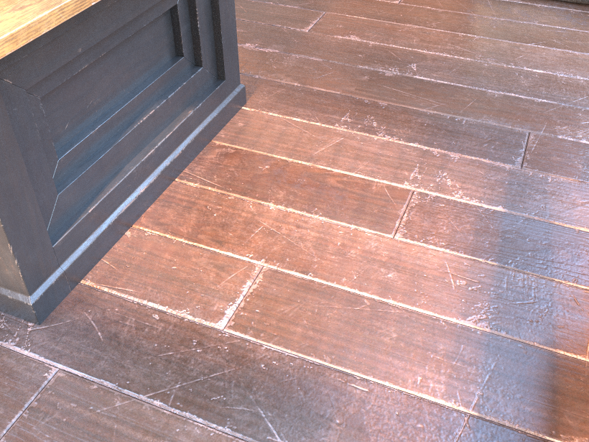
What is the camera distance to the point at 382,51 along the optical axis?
3646 millimetres

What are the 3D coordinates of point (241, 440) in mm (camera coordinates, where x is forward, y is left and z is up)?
(1826, 148, -616)

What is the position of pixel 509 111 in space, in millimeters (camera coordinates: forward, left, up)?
(3133, -1075, 545)

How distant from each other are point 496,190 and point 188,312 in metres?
1.38

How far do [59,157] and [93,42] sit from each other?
0.41m

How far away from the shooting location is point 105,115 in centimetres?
237

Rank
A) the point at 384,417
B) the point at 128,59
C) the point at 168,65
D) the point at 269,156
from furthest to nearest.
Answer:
the point at 269,156, the point at 168,65, the point at 128,59, the point at 384,417

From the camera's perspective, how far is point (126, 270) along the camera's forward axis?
2.33m

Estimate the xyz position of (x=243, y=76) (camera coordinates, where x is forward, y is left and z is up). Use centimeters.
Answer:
(343, 28, 79)

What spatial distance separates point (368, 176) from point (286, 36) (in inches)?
57.5

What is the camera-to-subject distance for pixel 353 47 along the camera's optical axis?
3.69 metres

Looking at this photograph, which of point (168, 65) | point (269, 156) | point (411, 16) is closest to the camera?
point (168, 65)

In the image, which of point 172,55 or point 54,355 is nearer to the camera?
point 54,355

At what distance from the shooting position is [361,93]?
3.28m

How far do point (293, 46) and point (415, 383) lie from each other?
235 cm

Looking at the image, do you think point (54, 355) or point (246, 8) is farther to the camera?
point (246, 8)

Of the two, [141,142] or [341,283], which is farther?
[141,142]

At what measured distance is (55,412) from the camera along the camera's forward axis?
1903 mm

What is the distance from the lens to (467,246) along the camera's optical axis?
2.40 m

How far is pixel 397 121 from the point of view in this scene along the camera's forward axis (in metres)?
3.08

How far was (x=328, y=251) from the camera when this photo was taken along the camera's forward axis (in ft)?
7.85

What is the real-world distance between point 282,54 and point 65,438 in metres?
2.45

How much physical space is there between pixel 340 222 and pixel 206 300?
63 centimetres
